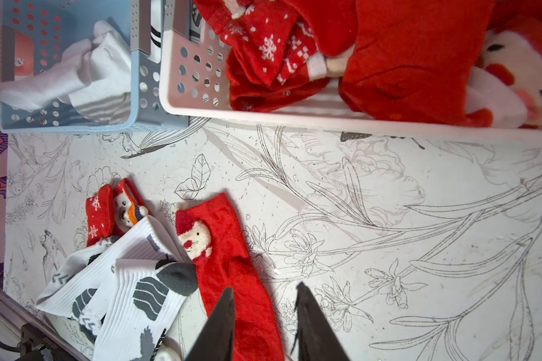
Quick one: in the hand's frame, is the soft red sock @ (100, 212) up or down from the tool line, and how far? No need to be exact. down: 0.11 m
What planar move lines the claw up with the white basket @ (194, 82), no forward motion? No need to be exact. left: 0.07 m; up: 0.06 m
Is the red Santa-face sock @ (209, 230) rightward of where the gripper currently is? no
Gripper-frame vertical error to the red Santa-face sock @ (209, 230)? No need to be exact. down: 0.09 m
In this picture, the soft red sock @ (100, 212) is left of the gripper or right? left
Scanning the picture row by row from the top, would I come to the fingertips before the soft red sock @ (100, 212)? no
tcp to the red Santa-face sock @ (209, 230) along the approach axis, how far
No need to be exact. about 0.15 m
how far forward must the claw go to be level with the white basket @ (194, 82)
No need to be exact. about 0.16 m
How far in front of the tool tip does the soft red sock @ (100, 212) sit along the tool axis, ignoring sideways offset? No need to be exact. about 0.20 m
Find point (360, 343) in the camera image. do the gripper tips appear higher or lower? higher
